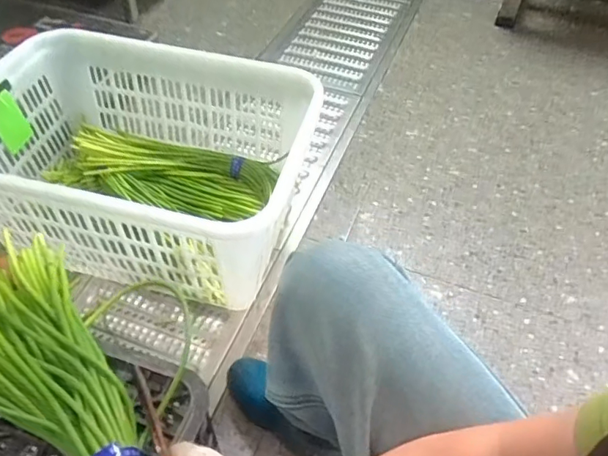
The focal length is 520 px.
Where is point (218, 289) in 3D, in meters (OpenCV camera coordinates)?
(-0.143, 0.104, 0.871)

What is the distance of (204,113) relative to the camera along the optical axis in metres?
1.066

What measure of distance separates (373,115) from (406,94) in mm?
162

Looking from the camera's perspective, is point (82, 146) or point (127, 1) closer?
point (82, 146)

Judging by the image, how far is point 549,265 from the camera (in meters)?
1.028

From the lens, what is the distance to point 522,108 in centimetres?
139.7

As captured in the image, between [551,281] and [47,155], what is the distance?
3.388ft

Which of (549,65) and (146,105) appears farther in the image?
(549,65)

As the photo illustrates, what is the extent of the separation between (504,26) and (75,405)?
5.362 ft

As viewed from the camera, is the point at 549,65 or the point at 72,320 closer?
the point at 72,320

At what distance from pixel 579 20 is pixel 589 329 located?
50.31 inches

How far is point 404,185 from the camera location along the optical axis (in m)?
1.164

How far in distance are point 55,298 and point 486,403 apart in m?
0.471

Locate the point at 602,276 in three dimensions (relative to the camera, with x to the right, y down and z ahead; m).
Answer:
(0.581, 0.095, 1.012)

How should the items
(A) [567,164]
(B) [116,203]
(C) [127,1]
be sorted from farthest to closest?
(C) [127,1] → (A) [567,164] → (B) [116,203]

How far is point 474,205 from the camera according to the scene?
1134 millimetres

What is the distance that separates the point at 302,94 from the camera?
99.9cm

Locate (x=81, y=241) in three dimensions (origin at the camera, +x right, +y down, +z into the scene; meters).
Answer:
(-0.365, 0.022, 0.853)

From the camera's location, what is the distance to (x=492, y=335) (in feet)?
3.017

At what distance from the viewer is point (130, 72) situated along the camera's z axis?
3.391 feet

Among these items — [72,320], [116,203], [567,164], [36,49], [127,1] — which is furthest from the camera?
[127,1]

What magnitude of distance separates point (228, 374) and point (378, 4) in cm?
145.1

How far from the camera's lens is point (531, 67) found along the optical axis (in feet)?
4.925
